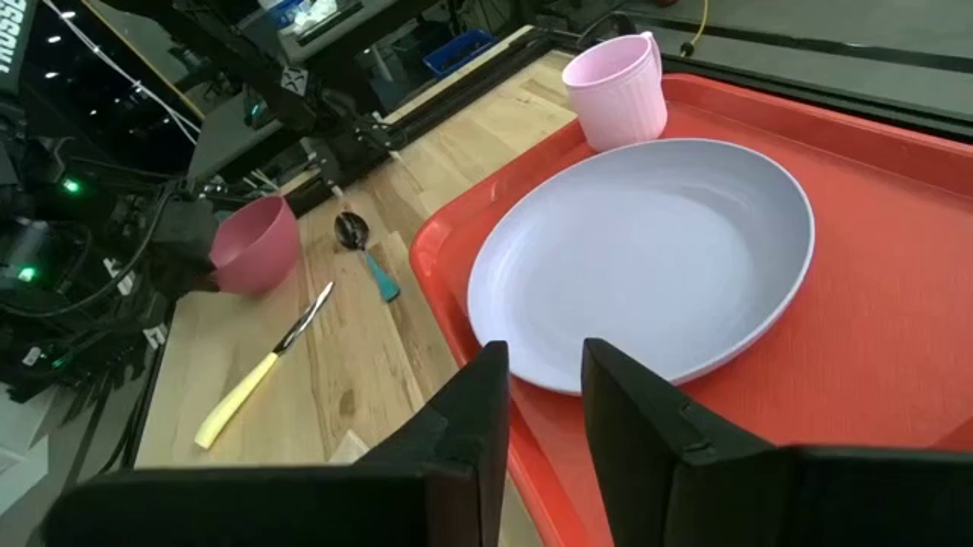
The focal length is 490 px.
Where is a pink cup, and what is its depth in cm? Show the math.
Position in the image: (624, 128)
Edge pixels: (570, 104), (660, 82)
Size in pixels = sqrt((660 - 570)^2 + (104 - 82)^2) = 93 px
Real size ≈ 8.3 cm
Distance from the camera = focal length * real size / size in pixels = 490 * 8.3 / 93 = 43.7 cm
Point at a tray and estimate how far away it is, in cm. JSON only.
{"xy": [853, 377], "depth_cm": 26.6}
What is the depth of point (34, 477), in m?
2.534
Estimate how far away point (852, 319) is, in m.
0.288
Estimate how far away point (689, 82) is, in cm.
50.8
